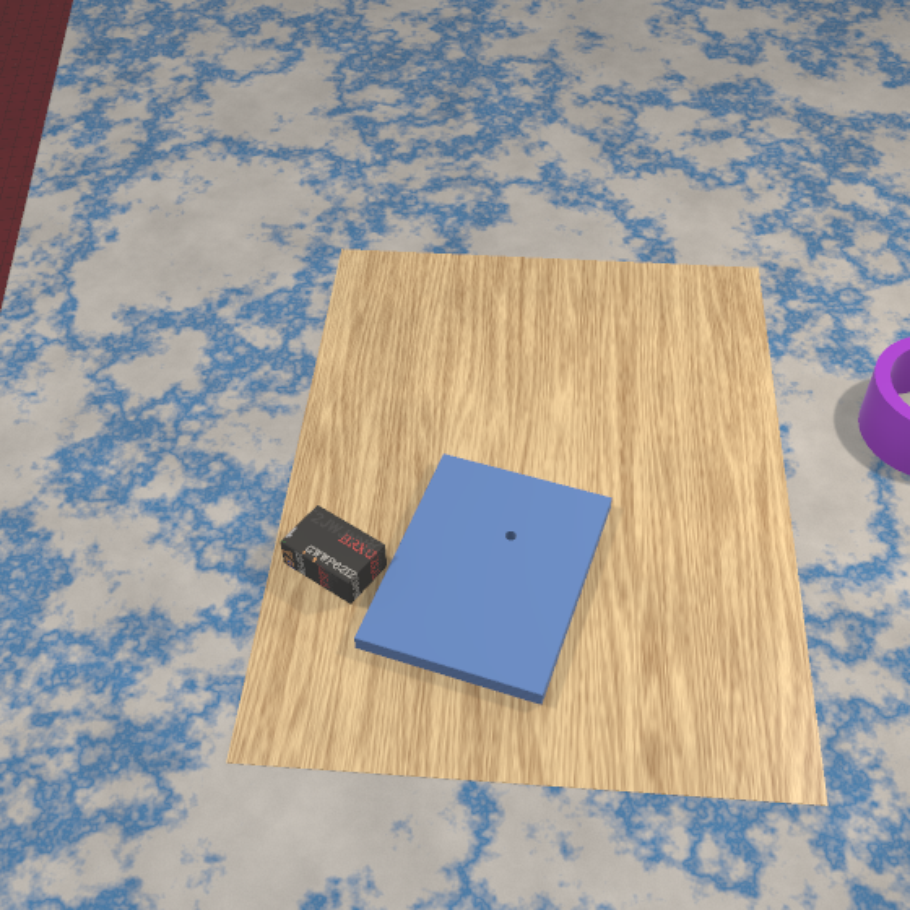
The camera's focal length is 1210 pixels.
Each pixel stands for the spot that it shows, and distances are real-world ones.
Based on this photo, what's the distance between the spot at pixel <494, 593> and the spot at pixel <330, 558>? 10.7 cm
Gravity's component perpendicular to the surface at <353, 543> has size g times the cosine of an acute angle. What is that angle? 0 deg
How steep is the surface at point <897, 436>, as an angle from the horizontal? 90 deg
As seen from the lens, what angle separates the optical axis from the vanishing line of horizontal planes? 49 deg
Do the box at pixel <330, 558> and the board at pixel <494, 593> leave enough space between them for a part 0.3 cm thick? yes
